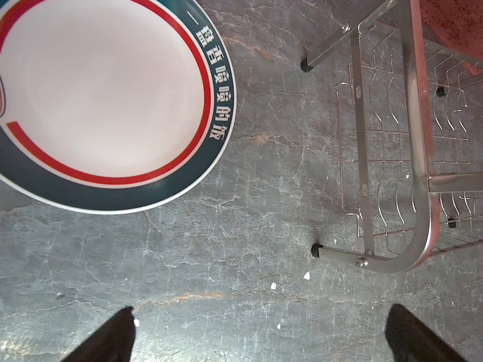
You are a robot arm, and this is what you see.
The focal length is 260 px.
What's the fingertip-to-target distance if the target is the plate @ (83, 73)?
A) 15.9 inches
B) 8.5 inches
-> B
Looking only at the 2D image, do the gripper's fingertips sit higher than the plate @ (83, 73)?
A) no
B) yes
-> A
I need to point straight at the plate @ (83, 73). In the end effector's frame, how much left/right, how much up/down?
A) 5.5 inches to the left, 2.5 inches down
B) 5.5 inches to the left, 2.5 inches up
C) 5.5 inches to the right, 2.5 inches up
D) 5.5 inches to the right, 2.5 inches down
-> B
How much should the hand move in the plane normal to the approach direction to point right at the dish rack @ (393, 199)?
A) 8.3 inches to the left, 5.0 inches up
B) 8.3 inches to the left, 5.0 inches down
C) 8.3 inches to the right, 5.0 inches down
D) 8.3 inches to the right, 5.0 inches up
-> C
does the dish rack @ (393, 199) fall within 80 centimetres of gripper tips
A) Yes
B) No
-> A
